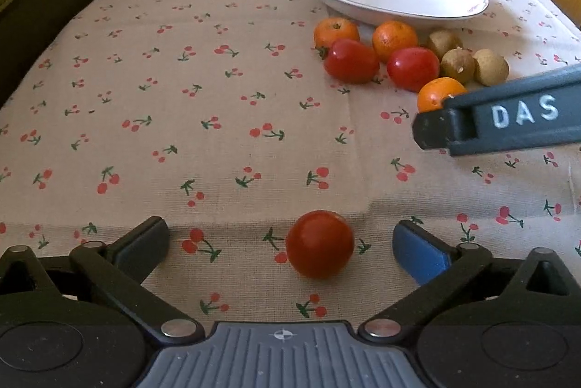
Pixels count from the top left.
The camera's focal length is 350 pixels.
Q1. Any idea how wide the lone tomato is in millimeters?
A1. 28 mm

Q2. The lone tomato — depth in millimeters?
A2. 131 mm

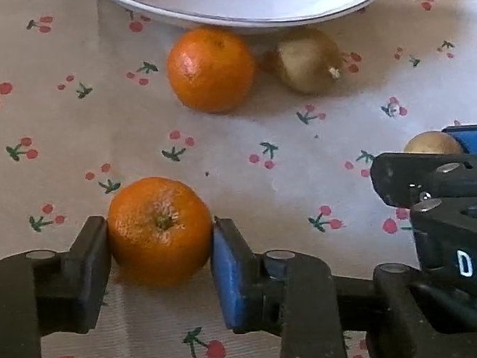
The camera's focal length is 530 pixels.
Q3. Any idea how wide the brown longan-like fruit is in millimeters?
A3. 28 mm

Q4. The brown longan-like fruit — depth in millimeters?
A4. 209 mm

